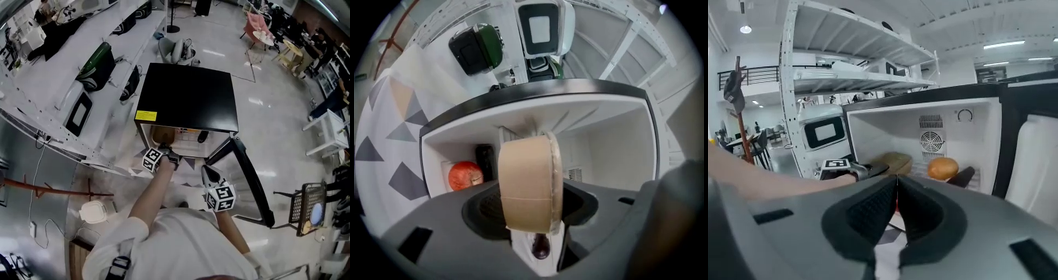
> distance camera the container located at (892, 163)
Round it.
approximately 40cm
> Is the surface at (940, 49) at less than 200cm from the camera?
no
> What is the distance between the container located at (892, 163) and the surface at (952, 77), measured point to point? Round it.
approximately 500cm
